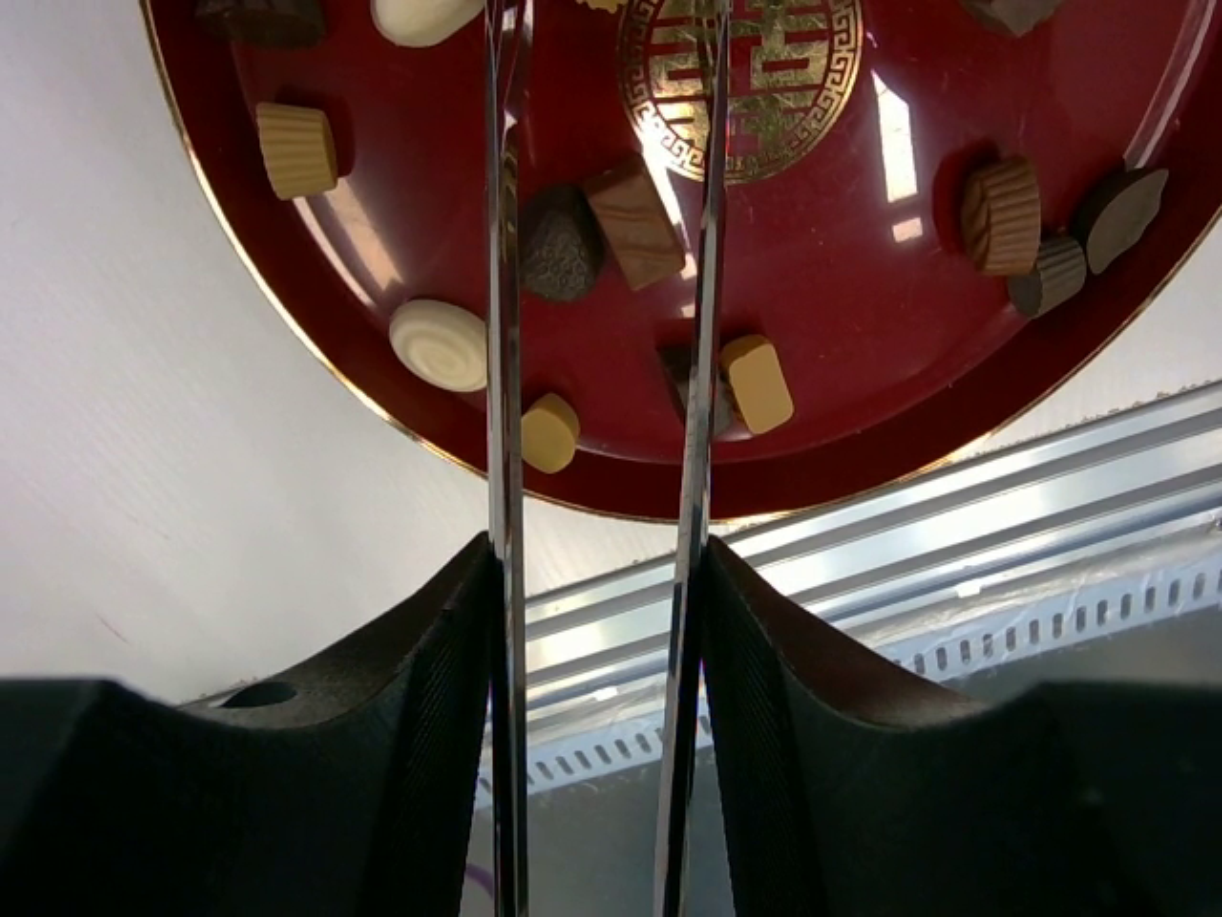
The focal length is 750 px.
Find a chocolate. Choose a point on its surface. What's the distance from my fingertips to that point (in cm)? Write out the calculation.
Where the fingertips would meet: at (596, 554), depth ≈ 14.9 cm
Chocolate: at (625, 201), depth ≈ 21.7 cm
Ahead = object depth − fingertip depth = 21.7 − 14.9 = 6.8 cm
Right of the fingertips ≈ 0.7 cm
Down from the fingertips ≈ -9.4 cm
Distance = √(ahead² + right² + down²) = √(6.8² + 0.7² + (-9.4)²) = 11.6 cm
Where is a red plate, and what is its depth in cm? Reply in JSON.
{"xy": [875, 100], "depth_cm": 21.9}
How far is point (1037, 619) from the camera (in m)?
0.354
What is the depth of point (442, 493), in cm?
29.4
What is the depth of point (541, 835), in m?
0.429
